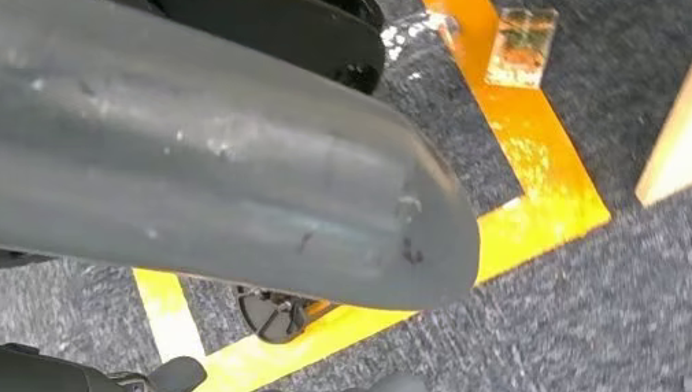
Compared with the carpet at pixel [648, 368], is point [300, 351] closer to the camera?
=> No
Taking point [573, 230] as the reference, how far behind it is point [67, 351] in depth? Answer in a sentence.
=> Behind point [573, 230], at a greater camera distance, sits point [67, 351], by 15.6 centimetres.
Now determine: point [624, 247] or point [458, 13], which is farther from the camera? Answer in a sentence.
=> Looking at point [624, 247] and point [458, 13], the one further back is point [458, 13].
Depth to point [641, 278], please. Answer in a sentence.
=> Seen from the camera, point [641, 278] lies at a depth of 60.5 centimetres.
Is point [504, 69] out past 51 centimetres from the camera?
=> Yes
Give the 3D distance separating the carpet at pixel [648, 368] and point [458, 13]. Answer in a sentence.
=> The actual distance between the carpet at pixel [648, 368] and point [458, 13] is close to 43.5 centimetres.
